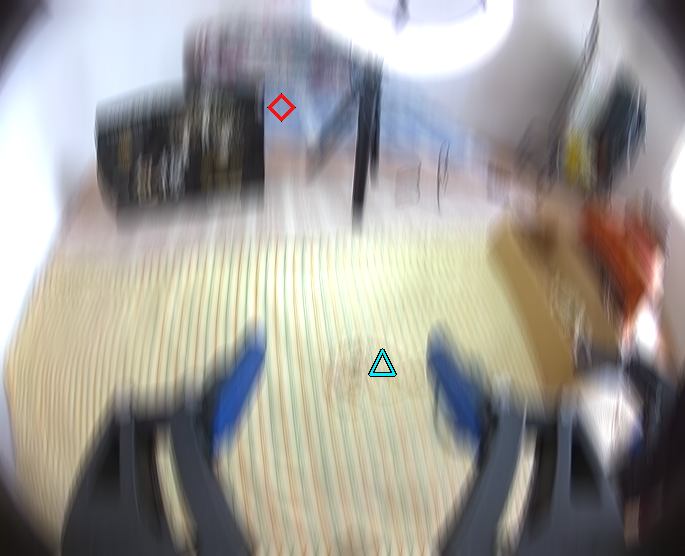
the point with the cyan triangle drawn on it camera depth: 8.8 in
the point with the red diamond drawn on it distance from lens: 24.6 in
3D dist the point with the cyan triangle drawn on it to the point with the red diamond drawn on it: 27.6 in
